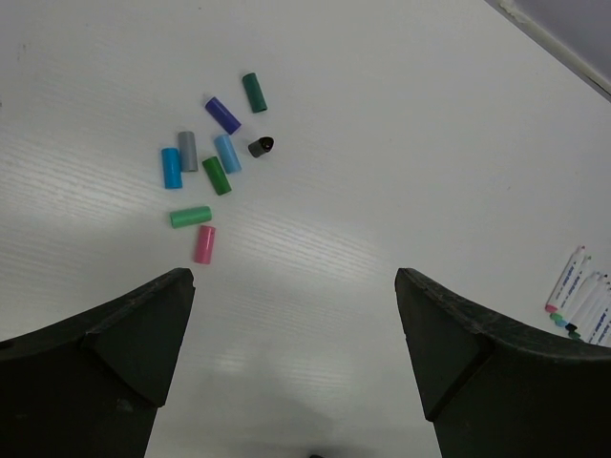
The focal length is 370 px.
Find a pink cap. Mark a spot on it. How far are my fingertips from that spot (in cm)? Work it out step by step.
Where the fingertips would meet: at (293, 275), depth ~ 14.9 cm
Pink cap: at (206, 231), depth ~ 29.5 cm
Ahead = object depth - fingertip depth = 29.5 - 14.9 = 14.6 cm
Right of the fingertips ~ -7.4 cm
Down from the fingertips ~ -1.9 cm
Distance = sqrt(ahead**2 + right**2 + down**2) = sqrt(14.6**2 + (-7.4)**2 + (-1.9)**2) = 16.5 cm
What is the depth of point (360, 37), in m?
0.355
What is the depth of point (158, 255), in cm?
28.5
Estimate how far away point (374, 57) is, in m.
0.363
